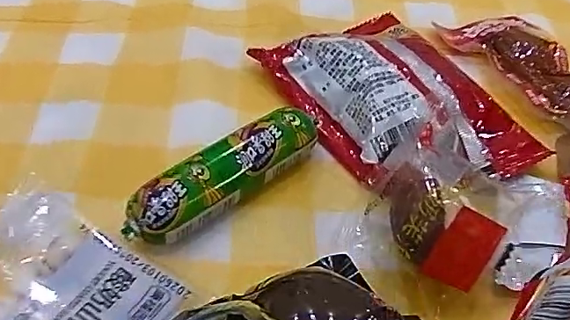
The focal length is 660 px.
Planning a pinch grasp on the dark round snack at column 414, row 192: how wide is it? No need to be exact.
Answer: Around 2 cm across.
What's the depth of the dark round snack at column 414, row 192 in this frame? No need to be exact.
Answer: Close to 23 cm.
